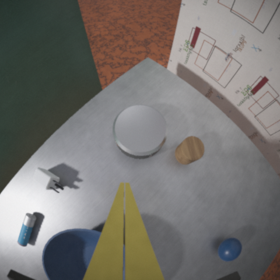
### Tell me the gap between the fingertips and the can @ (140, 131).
Roughly 9.7 cm.

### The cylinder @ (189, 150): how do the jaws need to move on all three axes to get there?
Right 9.4 cm, then up 1.4 cm, then forward 6.4 cm.

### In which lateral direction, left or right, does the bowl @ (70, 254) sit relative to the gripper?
Left.

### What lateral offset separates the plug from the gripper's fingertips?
Left 12.1 cm.

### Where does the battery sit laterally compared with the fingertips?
Left 17.4 cm.

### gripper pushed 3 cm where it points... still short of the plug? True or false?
True.

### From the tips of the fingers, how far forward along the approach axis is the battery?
Roughly 1.7 cm.

